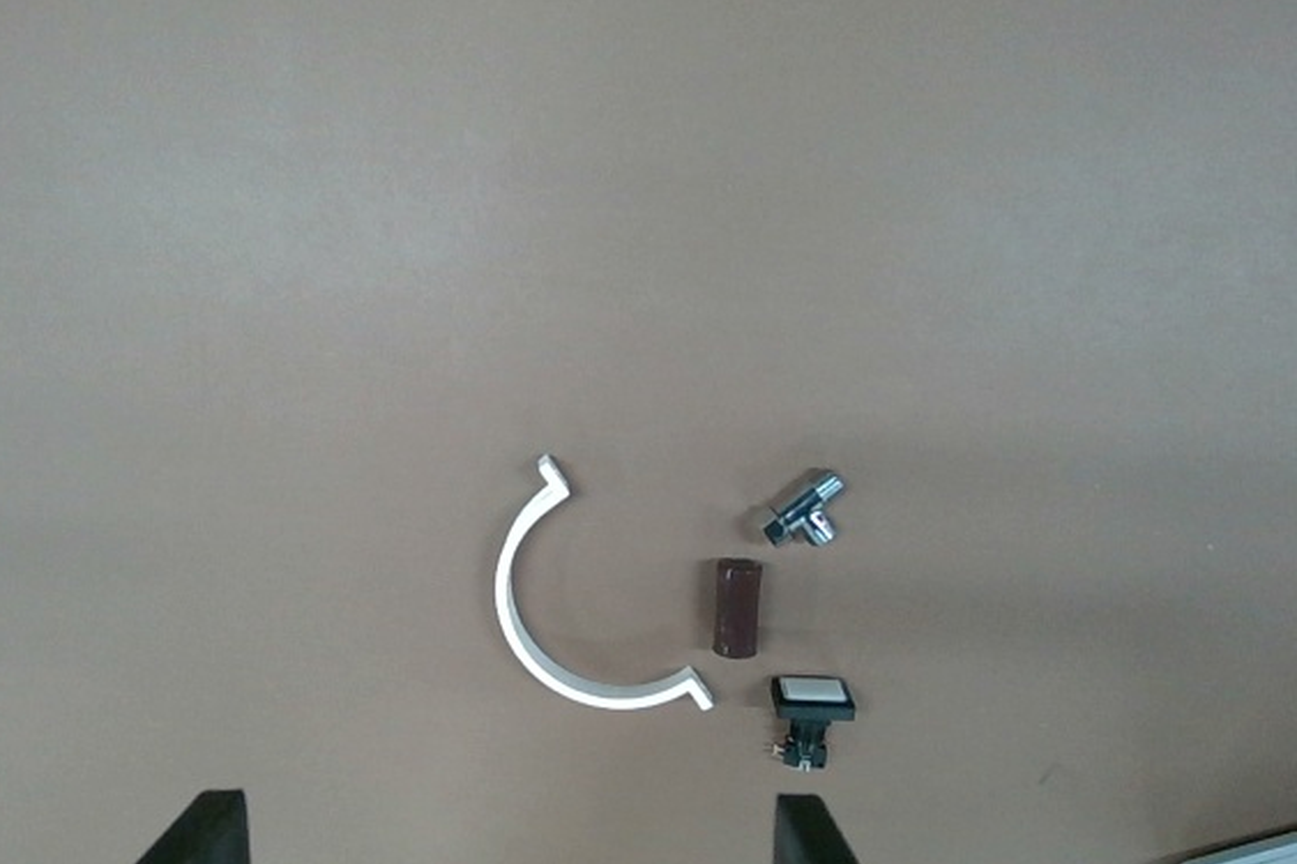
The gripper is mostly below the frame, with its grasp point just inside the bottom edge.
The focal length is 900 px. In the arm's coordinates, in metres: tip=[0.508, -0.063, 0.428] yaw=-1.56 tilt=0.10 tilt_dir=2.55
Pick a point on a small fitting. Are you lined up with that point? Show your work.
Small fitting: pixel (798, 519)
Going straight down, the gripper lands at: (589, 488)
Error right in the image ≈ 0.133 m
Error up in the image ≈ -0.019 m
Image right, in the arm's axes = (cos(yaw), sin(yaw)) = (cos(-1.56), sin(-1.56)) = (0.011, -1.000)
Image up, in the arm's axes = (-sin(yaw), cos(yaw)) = (1.000, 0.011)
Move = error right · image right + error up · image up = 0.133 · (0.011, -1.000) + (-0.019) · (1.000, 0.011) = (-0.018, -0.133) m
New position = tip + move = (0.508, -0.063) + (-0.018, -0.133) = (0.490, -0.196) m
Distance to move = √((-0.018)² + (-0.133)²) = 0.134 m
Lined up (within 0.02 m)? 0.134 ≥ 0.02, so no
